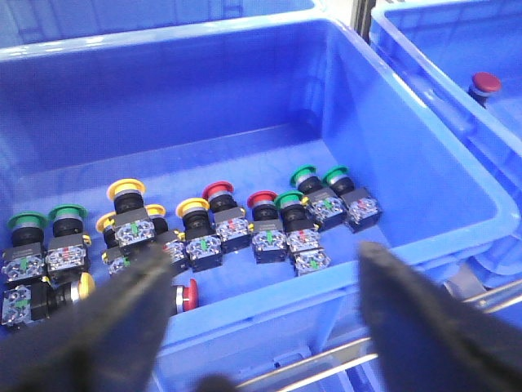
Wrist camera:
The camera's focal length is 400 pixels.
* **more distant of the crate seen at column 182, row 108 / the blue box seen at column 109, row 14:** blue box
